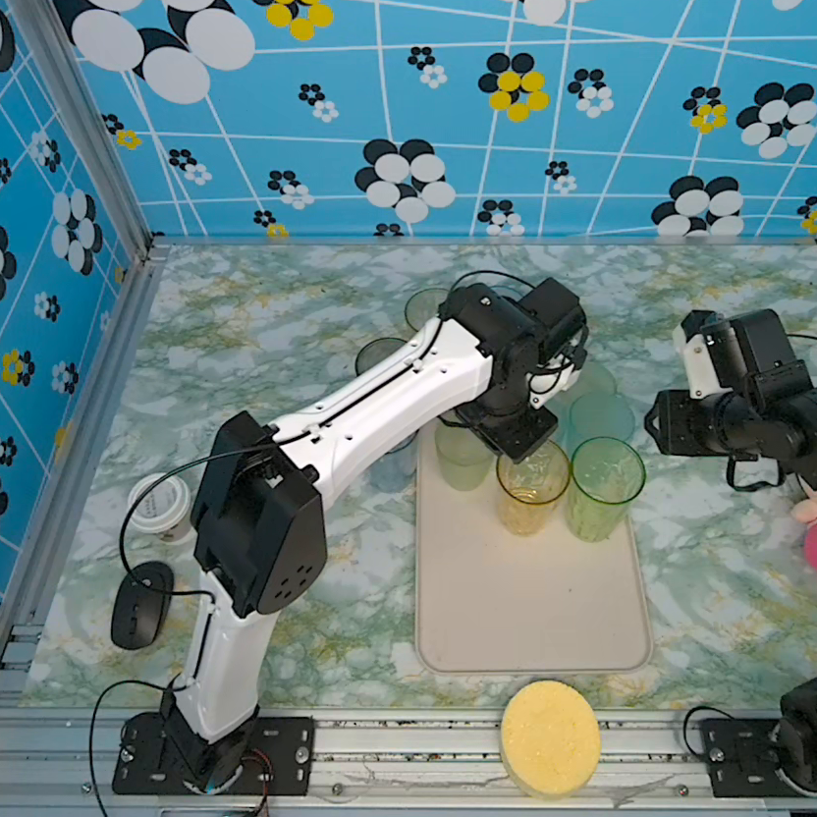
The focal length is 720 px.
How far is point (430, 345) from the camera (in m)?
0.574
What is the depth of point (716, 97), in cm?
106.6
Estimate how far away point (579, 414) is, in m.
0.885
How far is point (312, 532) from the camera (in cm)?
49.9
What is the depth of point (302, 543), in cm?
49.6
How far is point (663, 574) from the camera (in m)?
0.875
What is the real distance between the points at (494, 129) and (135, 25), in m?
0.523
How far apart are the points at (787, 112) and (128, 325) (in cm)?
106.4
